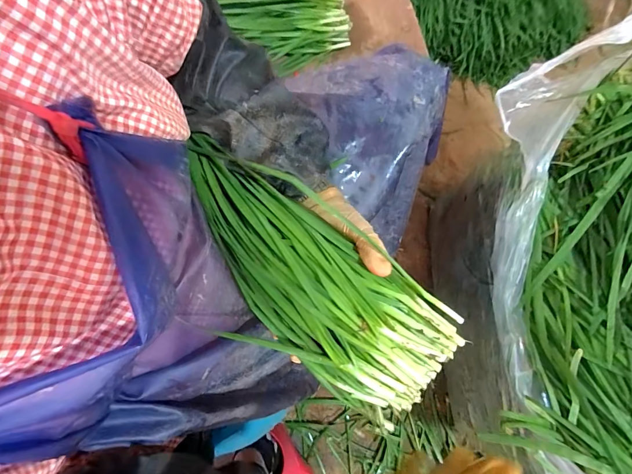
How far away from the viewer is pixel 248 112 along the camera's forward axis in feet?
1.032

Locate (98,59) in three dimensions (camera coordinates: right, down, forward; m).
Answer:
(-0.113, -0.092, 0.174)

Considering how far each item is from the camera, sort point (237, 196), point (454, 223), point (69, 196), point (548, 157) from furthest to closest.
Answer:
point (454, 223), point (548, 157), point (237, 196), point (69, 196)

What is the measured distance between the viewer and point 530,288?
0.436 m

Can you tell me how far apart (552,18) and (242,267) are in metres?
1.305

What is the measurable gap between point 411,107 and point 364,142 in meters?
0.068

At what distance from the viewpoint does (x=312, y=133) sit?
0.351 metres

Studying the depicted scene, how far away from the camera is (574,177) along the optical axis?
0.485m

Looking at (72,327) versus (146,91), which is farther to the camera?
(146,91)

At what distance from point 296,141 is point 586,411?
427 mm

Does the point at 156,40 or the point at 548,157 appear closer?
the point at 156,40

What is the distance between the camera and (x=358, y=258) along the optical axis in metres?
0.311

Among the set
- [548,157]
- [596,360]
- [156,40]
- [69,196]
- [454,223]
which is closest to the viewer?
[69,196]

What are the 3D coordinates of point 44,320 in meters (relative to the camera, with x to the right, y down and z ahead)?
(-0.134, 0.041, 0.166)

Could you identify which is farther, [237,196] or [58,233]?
[237,196]

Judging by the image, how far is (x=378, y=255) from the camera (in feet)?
0.965

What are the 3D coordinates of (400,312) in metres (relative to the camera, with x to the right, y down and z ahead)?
(0.077, 0.068, 0.303)

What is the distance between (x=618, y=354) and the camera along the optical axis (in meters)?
0.377

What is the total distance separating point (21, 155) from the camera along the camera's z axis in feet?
0.470

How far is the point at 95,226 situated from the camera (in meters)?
0.170

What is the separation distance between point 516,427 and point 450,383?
0.327 m

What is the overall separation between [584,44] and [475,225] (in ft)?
0.937

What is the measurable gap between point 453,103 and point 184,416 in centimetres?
105.6
